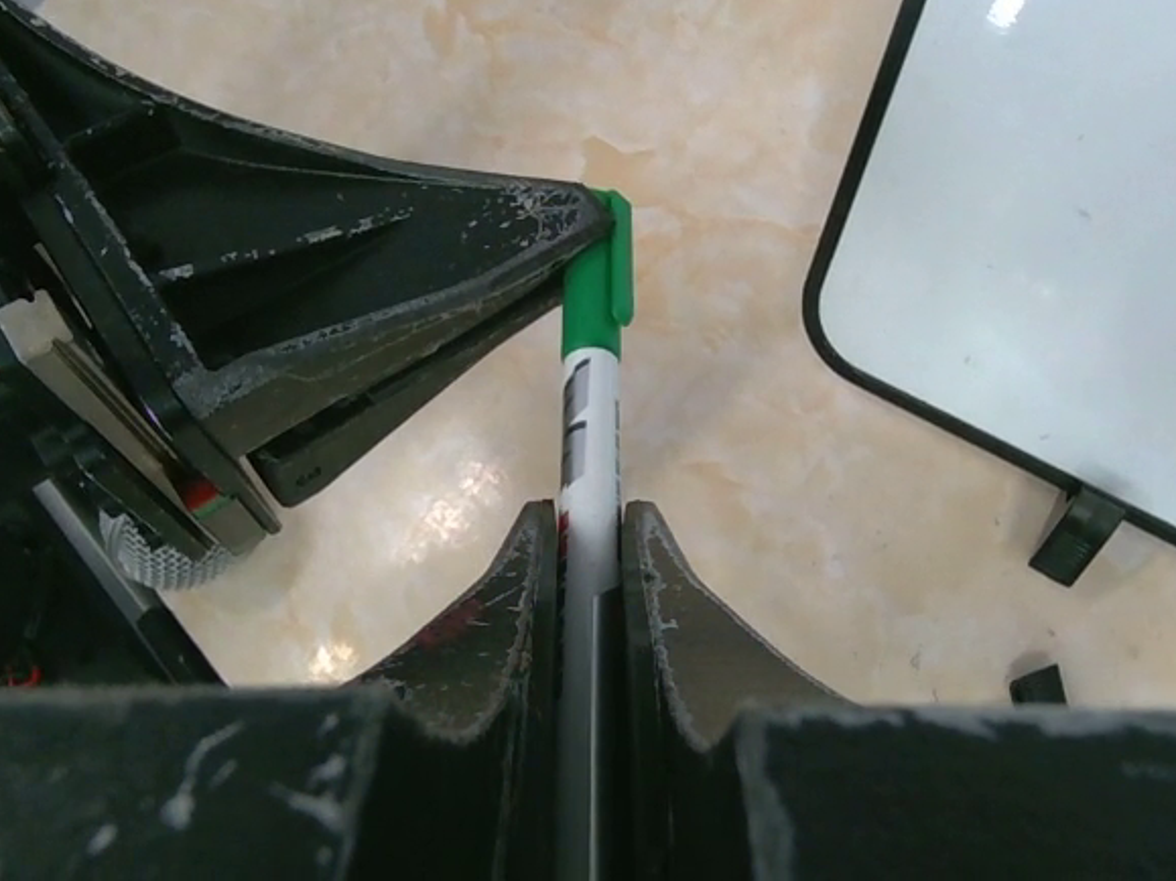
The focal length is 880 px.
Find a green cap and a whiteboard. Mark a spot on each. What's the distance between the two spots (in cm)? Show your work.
Green cap: pixel (600, 273), depth ≈ 16.9 cm
Whiteboard: pixel (1150, 266), depth ≈ 21.6 cm
Offset across the image ≈ 13.6 cm
Depth offset = 21.6 - 16.9 = 4.7 cm
Straight-line distance = √(offset across the image² + depth offset²) = √(13.6² + 4.7²) = 14.4 cm
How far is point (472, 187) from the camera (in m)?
0.169
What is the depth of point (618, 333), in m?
0.163
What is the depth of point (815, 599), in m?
0.284
